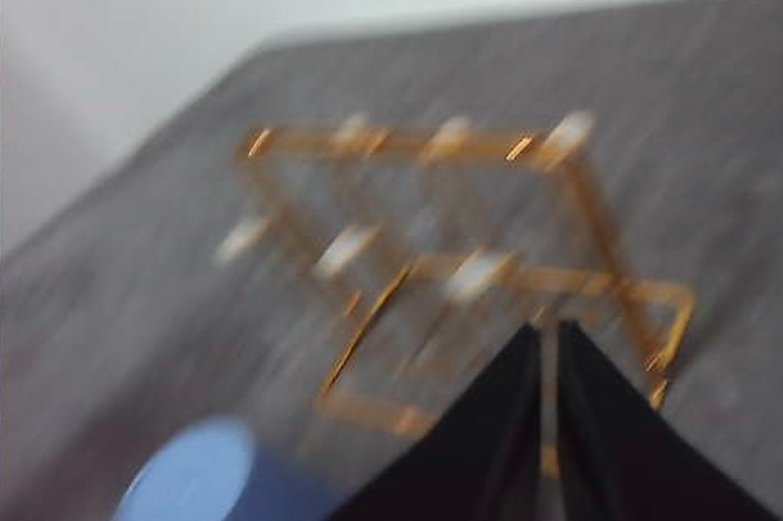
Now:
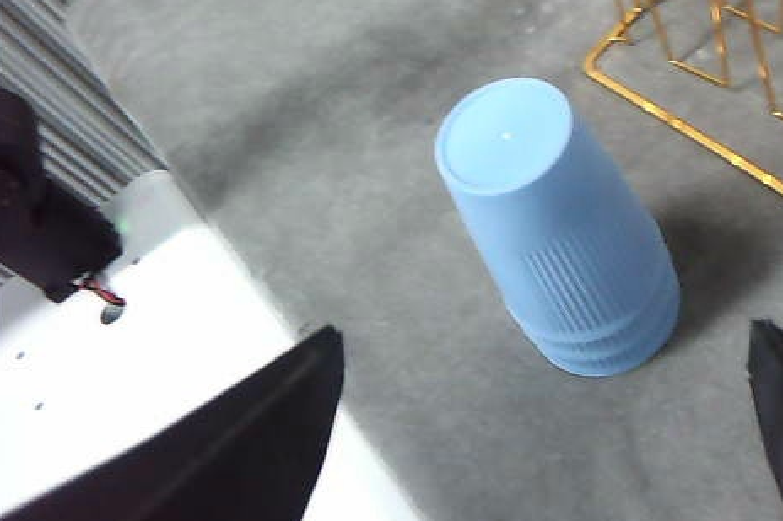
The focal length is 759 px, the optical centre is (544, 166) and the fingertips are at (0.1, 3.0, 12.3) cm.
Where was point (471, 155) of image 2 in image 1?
out of view
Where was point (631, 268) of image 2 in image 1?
out of view
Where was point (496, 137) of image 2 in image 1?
[178, 498]
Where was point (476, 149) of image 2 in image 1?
[161, 515]
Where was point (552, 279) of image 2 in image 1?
out of view
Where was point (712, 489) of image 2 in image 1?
out of view
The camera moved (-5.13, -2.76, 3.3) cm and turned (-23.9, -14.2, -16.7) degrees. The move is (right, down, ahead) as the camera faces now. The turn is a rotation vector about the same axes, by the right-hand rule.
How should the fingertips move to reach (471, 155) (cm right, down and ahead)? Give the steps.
In image 1: out of view, so can't triangulate
Estimated depth ≈ 29.4 cm
Right of the camera = (x - centre x) * depth / focal length = (471 - 544) * 29.4 / 759 = -2.8 cm
Down from the camera = (y - centre y) * depth / focal length = (155 - 166) * 29.4 / 759 = -0.4 cm
Offset = (right, down, depth) - fingertips = (-2.8, -0.4, 29.4) - (0.1, 3.0, 12.3) = (-2.9, -3.4, 17.1) cm
Between the fingers? no
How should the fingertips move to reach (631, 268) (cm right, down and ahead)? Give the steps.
In image 1: out of view, so can't triangulate
Estimated depth ≈ 33.6 cm
Right of the camera = (x - centre x) * depth / focal length = (631 - 544) * 33.6 / 759 = 3.9 cm
Down from the camera = (y - centre y) * depth / focal length = (268 - 166) * 33.6 / 759 = 4.5 cm
Offset = (right, down, depth) - fingertips = (3.9, 4.5, 33.6) - (0.1, 3.0, 12.3) = (3.8, 1.5, 21.3) cm
Between the fingers? no
